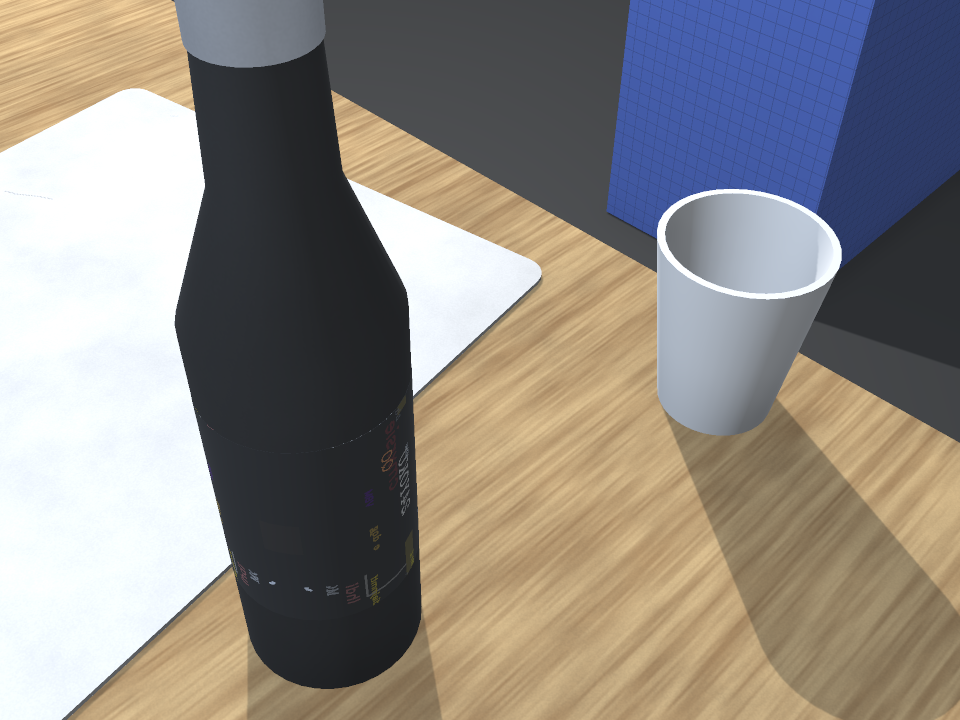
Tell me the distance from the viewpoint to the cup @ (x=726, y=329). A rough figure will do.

Around 0.39 m.

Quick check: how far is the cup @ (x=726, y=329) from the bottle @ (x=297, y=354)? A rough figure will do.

Around 0.19 m.

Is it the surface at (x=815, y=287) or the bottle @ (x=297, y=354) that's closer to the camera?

The bottle @ (x=297, y=354).

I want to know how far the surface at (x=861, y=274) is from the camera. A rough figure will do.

Around 1.77 m.

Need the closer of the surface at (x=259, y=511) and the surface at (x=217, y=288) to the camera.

The surface at (x=217, y=288).

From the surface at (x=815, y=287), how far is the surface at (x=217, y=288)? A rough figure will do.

Around 0.22 m.

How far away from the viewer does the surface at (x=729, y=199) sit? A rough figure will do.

Around 0.42 m.

